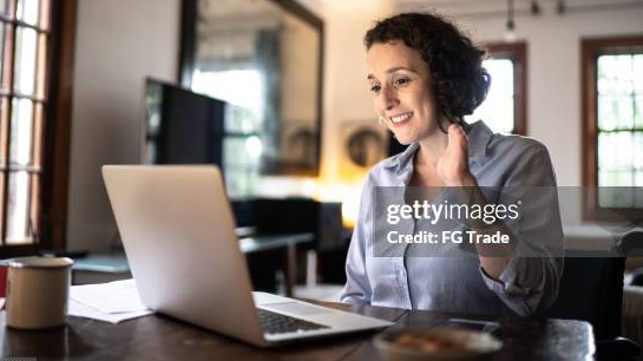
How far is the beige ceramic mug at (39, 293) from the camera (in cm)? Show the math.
Edges: (38, 256), (38, 329)
Actual size ≈ 11.5 cm
Apparent size = 329 - 256 = 73 px
Focal length ≈ 660 px
Distance = focal length · actual size / apparent size = 660 · 11.5 / 73 = 104.0 cm
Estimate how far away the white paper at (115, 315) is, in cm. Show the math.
Edges: (68, 307), (151, 314)
Actual size ≈ 14.1 cm
Apparent size = √((151 - 68)² + (314 - 307)²) = 83 px
Distance = focal length · actual size / apparent size = 660 · 14.1 / 83 = 112.1 cm
